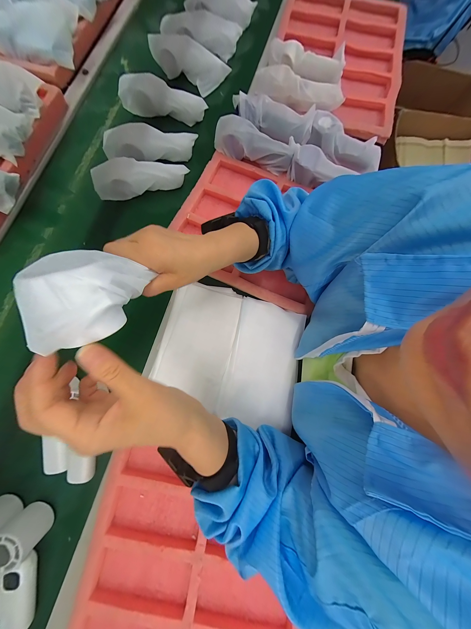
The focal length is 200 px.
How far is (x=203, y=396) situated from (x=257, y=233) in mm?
286

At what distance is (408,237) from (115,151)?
0.56 metres

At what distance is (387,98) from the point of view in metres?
0.49

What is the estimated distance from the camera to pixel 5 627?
11.42 inches

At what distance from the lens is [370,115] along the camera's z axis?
1.611 feet

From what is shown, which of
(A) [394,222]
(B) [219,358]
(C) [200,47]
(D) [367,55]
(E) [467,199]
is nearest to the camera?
(E) [467,199]

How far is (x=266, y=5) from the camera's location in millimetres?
628

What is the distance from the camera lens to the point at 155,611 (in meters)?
0.29

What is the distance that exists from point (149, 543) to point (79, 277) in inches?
16.01

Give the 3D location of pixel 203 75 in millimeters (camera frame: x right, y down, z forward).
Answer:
(-81, -603, 502)

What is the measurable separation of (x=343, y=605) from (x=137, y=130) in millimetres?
724

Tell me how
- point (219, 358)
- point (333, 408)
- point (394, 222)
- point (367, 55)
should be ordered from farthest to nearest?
point (367, 55)
point (219, 358)
point (333, 408)
point (394, 222)

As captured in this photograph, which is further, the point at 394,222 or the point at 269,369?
the point at 269,369

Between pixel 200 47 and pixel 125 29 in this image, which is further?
pixel 125 29

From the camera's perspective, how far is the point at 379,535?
0.455 feet

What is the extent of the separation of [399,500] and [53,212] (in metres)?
0.78

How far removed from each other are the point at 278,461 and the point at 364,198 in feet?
1.11

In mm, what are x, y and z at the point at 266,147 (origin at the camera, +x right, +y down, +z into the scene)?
(64, -342, 406)

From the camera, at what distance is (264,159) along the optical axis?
42.7cm

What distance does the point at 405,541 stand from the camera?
5.01 inches

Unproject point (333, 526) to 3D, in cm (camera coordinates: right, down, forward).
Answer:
(8.4, 18.2, 17.0)

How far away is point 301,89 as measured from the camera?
44.9 centimetres

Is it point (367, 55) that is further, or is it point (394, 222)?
point (367, 55)
